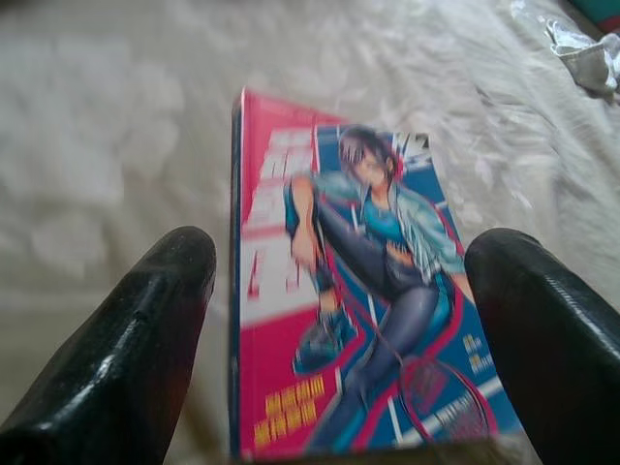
camera distance: the surface at (x=219, y=399) less than the surface at (x=338, y=302)?
Answer: Yep.
Depth-wise, how much farther is the surface at (x=243, y=190) than the surface at (x=577, y=307)?
Answer: 14.4 centimeters, approximately.
Say which is more distant from the camera: the surface at (x=216, y=134) or the surface at (x=173, y=187).
Answer: The surface at (x=216, y=134), I'd say.
